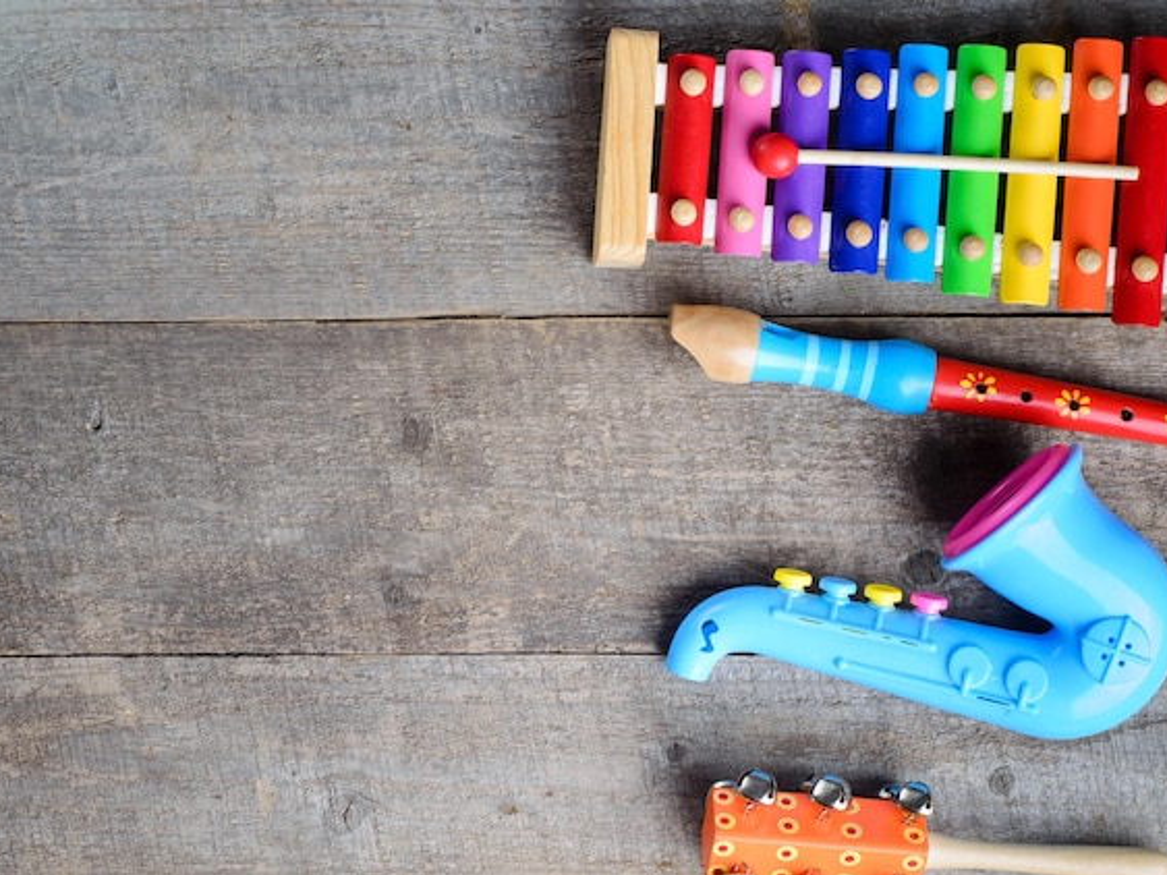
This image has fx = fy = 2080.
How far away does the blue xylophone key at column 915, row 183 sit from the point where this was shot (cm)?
Roughly 84.0 cm
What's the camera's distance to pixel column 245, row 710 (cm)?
Roughly 91.6 cm
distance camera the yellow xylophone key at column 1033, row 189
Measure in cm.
Roughly 84.2 cm
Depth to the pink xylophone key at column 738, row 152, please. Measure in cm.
Roughly 84.1 cm
